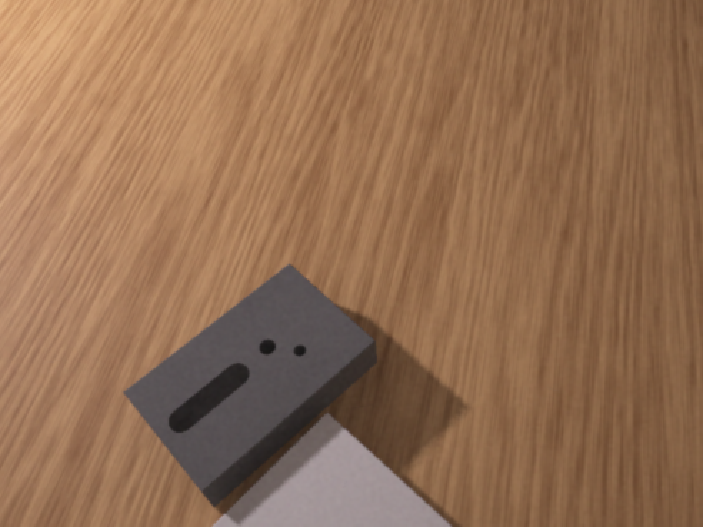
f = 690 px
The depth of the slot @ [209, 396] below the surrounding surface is 1cm.
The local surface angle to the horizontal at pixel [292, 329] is 0 deg.
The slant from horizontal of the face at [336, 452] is 0 deg.
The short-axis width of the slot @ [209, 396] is 1cm.
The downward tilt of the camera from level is 55 deg.
